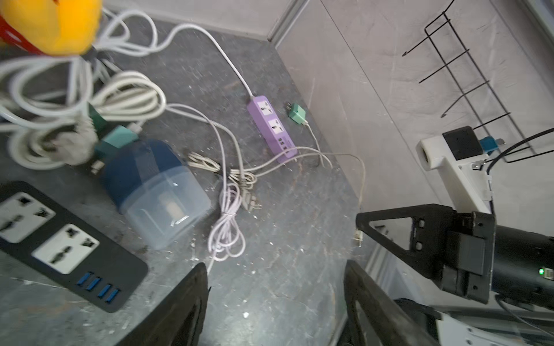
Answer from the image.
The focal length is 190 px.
Query: Suppose the purple power strip at (260, 108) stays put and the black power strip at (79, 261) gets nudged away from it. Seen from the camera, does the black power strip at (79, 261) slide left or right?
Result: left
Query: On the horizontal interval spanning the centers of the black power strip at (79, 261) and the purple power strip at (260, 108), which end, left or right, is the purple power strip at (260, 108) at?
Result: right
Query: If someone said the purple power strip at (260, 108) is farther from the camera than the black power strip at (79, 261), would they be right or wrong?
Result: right
